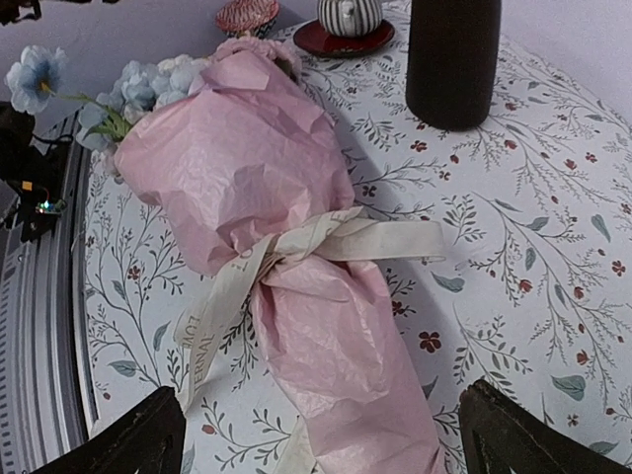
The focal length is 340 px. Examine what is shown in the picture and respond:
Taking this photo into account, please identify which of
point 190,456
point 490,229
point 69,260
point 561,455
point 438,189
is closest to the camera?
point 561,455

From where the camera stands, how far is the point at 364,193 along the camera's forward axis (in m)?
0.305

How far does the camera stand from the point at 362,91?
15.41 inches

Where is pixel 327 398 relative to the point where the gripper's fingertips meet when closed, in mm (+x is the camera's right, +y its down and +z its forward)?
(4, 35, 73)

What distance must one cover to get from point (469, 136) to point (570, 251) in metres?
0.160

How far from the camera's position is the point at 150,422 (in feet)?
0.247

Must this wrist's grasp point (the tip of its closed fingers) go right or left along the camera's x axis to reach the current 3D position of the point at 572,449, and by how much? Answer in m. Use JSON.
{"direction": "right", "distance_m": 0.054}

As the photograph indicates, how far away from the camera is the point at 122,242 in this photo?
1.041 feet

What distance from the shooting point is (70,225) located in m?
0.349

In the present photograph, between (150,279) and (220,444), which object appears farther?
(150,279)

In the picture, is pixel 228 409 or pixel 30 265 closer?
pixel 228 409

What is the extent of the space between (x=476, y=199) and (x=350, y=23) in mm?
304

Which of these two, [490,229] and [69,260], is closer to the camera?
[490,229]

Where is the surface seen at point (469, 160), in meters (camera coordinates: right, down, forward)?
(0.152, -0.075, 0.309)

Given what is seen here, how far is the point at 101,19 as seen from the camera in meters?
0.422

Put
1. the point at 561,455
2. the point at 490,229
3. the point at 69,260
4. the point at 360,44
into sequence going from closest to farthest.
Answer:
the point at 561,455, the point at 490,229, the point at 69,260, the point at 360,44

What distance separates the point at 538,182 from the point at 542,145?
0.198ft

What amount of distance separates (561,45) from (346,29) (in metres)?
0.336

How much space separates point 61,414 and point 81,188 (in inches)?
11.67

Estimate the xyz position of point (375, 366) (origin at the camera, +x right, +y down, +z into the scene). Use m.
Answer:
(0.030, 0.068, 0.164)

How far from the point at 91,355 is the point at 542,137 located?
20.59 inches

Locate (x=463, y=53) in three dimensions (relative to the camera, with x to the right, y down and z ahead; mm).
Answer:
(131, -162, 252)

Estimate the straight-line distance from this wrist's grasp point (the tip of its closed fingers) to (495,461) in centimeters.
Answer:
5.6

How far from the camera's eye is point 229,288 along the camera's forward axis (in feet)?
0.641

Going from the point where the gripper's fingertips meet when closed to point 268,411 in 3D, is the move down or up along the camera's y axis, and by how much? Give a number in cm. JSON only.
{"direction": "down", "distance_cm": 7.2}

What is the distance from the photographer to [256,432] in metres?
0.207

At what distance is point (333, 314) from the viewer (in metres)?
0.187
